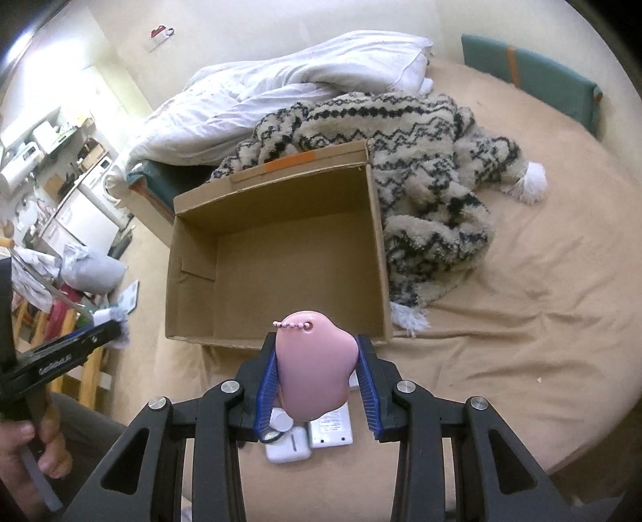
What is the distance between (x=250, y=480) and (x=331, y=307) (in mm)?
261

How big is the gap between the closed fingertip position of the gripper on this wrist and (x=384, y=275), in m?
0.111

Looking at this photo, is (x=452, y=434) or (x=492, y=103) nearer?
(x=452, y=434)

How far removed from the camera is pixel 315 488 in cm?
21.0

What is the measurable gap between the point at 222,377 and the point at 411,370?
0.848 feet

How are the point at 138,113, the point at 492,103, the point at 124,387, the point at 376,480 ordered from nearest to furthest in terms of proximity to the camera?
the point at 376,480 < the point at 492,103 < the point at 124,387 < the point at 138,113

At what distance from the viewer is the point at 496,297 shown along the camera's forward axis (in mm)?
258

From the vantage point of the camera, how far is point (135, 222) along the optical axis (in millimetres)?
2075

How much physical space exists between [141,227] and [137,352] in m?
1.431

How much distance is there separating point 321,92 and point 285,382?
73.0 centimetres

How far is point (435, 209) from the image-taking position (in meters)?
0.293

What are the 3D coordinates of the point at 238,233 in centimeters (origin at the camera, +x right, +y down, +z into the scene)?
(-13.8, -7.6, 39.9)

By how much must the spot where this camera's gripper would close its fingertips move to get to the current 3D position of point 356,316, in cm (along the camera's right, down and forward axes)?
(4.5, 1.1, 17.9)

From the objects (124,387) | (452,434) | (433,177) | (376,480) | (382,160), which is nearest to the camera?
(452,434)

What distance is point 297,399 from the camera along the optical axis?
0.332 feet

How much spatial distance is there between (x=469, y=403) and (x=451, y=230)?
0.831 ft

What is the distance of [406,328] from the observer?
0.917 feet

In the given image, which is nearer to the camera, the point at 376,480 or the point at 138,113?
the point at 376,480

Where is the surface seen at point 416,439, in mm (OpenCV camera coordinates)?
(25, 41, 50)

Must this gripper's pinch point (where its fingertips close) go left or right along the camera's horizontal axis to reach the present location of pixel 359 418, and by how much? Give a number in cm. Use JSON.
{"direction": "right", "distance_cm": 4.4}

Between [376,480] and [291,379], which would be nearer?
[291,379]

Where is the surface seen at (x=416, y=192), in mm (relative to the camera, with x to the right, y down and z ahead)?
(131, -116, 301)

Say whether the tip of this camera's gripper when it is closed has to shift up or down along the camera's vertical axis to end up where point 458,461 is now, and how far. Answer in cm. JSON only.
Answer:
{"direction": "down", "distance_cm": 1.9}

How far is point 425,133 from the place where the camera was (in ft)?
1.115

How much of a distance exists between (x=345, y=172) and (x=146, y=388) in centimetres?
130.4

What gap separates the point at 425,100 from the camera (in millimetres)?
398

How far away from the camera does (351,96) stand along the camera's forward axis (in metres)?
0.439
